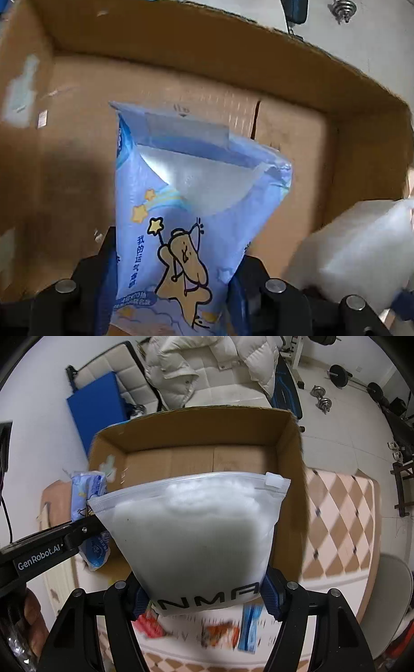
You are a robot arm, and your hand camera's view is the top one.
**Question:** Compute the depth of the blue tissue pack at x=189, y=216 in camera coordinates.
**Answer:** 9.2 cm

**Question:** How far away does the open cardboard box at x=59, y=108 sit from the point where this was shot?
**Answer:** 20.9 cm

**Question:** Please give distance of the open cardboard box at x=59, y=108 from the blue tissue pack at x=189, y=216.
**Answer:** 18.0 cm

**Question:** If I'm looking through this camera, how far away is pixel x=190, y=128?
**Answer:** 8.9 cm

